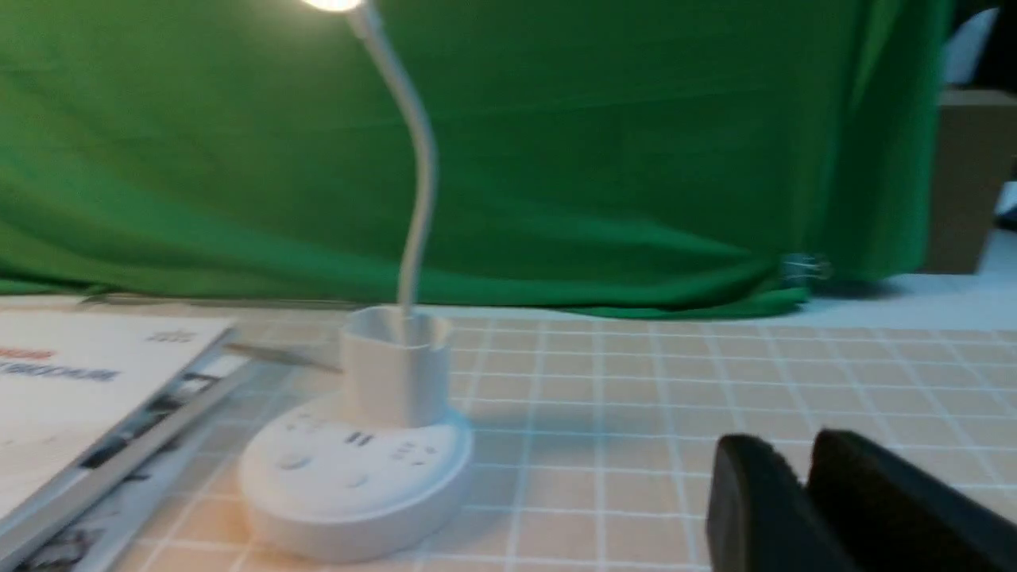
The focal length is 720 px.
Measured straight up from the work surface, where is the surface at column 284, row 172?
4.7 inches.
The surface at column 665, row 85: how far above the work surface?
7.6 inches.
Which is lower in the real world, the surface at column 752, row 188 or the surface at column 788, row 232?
The surface at column 788, row 232.
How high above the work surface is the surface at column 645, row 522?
0.0 inches.
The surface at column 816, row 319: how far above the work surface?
0.0 inches.
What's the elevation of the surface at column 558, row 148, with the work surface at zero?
5.5 inches.
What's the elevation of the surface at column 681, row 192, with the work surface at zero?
4.1 inches.
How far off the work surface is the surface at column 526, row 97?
7.2 inches.
